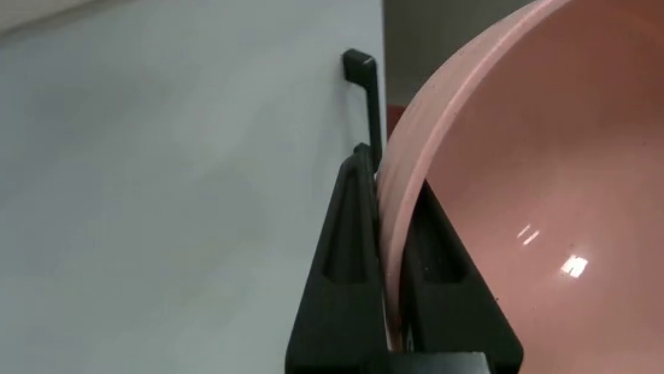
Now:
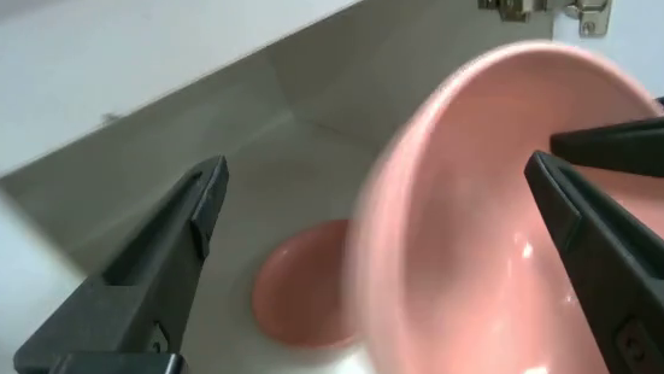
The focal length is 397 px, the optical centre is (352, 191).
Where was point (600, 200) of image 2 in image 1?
on the gripper
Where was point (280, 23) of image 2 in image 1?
out of view
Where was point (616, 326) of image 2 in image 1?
on the gripper
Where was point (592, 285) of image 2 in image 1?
on the gripper
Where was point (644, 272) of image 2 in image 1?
on the gripper
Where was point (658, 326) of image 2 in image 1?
on the gripper
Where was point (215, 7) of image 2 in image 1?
out of view
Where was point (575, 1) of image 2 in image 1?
out of view
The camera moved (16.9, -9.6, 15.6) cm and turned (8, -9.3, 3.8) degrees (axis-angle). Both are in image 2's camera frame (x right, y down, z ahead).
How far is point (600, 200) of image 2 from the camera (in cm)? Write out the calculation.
In image 1: it moves with the camera, so can't triangulate
Depth ≈ 10.5 cm
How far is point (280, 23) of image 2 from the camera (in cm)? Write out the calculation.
In image 1: out of view, so can't triangulate
Depth ≈ 15.8 cm
